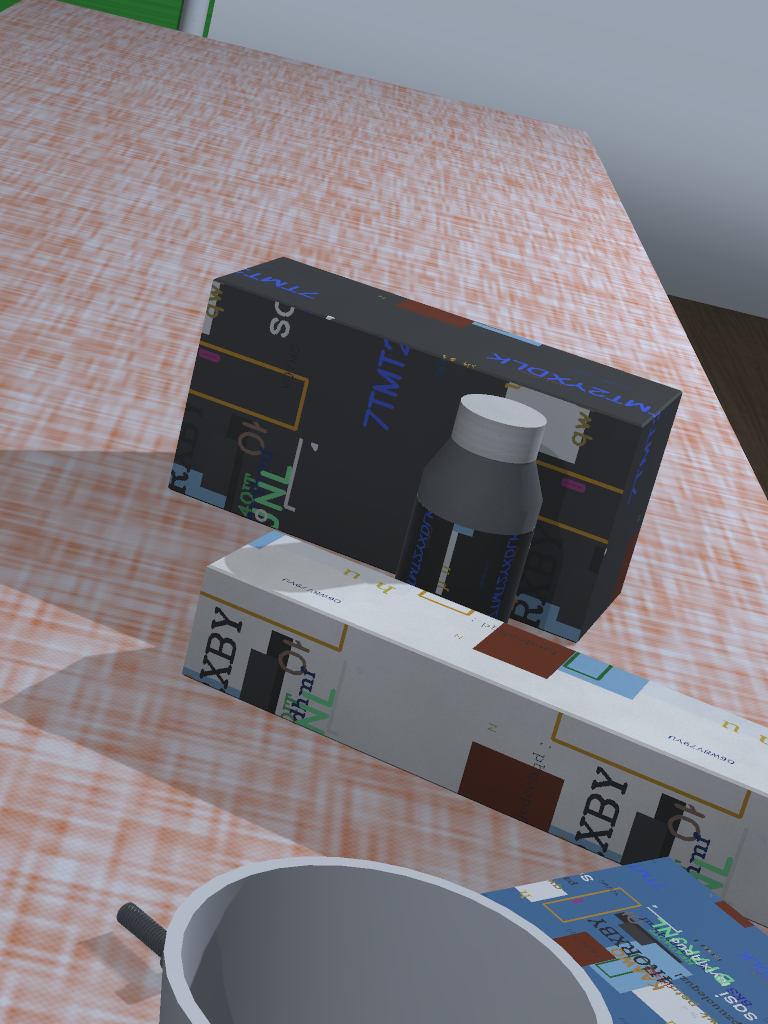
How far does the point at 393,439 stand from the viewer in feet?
2.400

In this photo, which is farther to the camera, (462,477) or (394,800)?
(462,477)

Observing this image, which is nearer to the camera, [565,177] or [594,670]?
[594,670]

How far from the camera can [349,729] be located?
60.4cm

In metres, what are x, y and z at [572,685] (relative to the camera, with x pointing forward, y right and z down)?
(0.592, 0.057, 0.052)

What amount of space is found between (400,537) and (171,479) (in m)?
0.097

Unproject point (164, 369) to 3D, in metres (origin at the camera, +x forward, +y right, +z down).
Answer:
(0.912, -0.102, -0.066)

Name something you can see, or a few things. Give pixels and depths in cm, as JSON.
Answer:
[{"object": "box", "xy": [375, 403], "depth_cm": 73.0}]

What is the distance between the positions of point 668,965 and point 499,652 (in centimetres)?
14.1

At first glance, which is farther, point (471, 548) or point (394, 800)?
point (471, 548)

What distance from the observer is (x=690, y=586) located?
2.664 ft

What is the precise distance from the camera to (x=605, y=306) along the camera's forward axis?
125.2 cm

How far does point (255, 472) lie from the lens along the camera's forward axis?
756 mm

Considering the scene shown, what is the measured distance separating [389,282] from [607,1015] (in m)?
0.853

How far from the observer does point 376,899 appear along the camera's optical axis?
1.249 feet

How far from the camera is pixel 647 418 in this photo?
0.706m

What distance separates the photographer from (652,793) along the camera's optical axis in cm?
56.8

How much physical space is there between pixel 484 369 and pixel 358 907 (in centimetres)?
36.0
